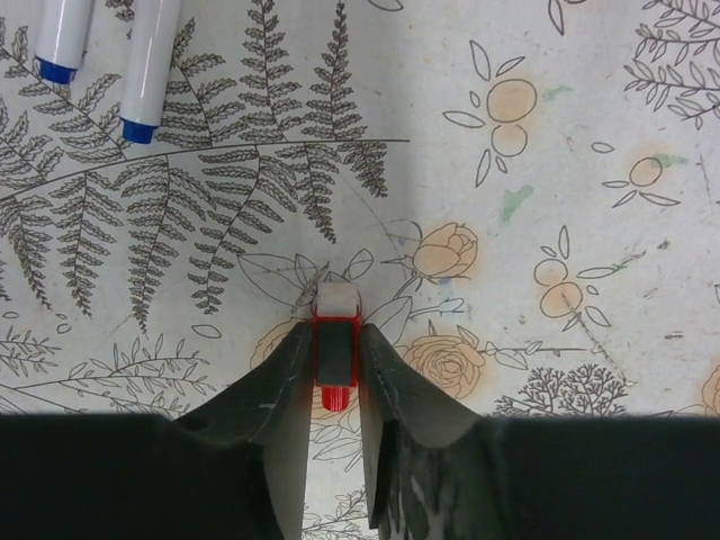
Input: How far back from the lens is the red cap at (334, 357)?
1) 6.7 centimeters
2) 14.3 centimeters
3) 3.2 centimeters
4) 30.5 centimeters
Output: 2) 14.3 centimeters
Input: how far is pixel (215, 402) from the red cap at (334, 357) in real life
1) 3.6 centimeters
2) 6.0 centimeters
Output: 2) 6.0 centimeters
Input: Is pixel (503, 226) nearer than 30 centimeters to the camera or not?
1) Yes
2) No
Output: 1) Yes
Input: Guess how far pixel (496, 137) is from the lens.
1) 13.1 centimeters
2) 7.8 centimeters
Output: 1) 13.1 centimeters
Input: does pixel (503, 372) sit closer to the lens than pixel (617, 57) does
1) Yes
2) No
Output: 2) No
Input: How far does pixel (503, 226) sit from pixel (503, 372)?
1) 4.9 centimeters
2) 7.6 centimeters
3) 11.9 centimeters
Output: 1) 4.9 centimeters
